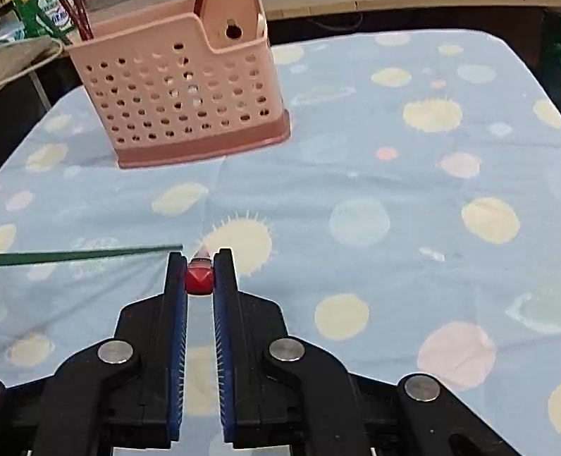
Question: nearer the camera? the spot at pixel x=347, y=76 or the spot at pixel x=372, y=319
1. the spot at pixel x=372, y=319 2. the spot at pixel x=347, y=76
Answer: 1. the spot at pixel x=372, y=319

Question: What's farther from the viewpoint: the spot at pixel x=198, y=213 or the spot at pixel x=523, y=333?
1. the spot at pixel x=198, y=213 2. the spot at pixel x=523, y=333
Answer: 1. the spot at pixel x=198, y=213

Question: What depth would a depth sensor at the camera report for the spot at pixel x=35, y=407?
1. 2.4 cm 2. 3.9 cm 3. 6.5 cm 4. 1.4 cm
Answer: 3. 6.5 cm

